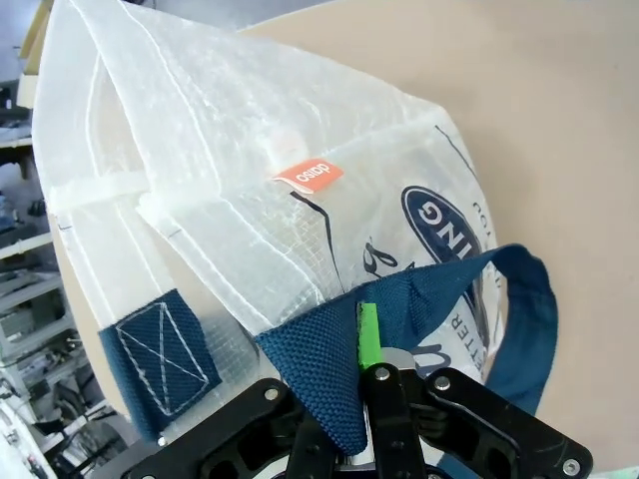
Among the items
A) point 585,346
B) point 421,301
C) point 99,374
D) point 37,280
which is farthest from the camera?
point 37,280

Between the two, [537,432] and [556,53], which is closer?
[537,432]

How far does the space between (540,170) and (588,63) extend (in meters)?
0.12

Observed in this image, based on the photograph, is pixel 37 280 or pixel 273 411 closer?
pixel 273 411

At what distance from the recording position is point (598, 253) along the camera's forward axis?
28.5 cm

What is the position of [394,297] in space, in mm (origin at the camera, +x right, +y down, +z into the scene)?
(30, 21, 143)

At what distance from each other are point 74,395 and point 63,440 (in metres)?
0.47

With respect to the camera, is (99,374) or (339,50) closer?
(339,50)

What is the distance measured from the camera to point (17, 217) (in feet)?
7.76

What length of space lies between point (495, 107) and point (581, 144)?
0.09 m

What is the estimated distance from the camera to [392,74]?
31.9 centimetres

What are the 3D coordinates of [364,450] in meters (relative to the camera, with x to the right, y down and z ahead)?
(0.012, 0.053, 0.084)

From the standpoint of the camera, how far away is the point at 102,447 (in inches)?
98.90

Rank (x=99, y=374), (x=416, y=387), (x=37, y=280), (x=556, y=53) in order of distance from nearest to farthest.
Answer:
1. (x=416, y=387)
2. (x=556, y=53)
3. (x=99, y=374)
4. (x=37, y=280)

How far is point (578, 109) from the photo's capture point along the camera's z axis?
0.860 ft

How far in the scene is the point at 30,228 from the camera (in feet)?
7.50

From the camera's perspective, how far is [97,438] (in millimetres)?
2681

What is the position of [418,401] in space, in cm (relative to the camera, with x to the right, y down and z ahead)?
(2.9, 4.5, 9.7)

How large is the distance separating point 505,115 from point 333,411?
12.29 inches

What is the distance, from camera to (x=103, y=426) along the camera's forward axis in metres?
2.54

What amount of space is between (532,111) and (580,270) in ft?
0.54

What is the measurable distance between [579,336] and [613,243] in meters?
0.10

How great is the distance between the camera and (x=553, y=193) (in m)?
0.29
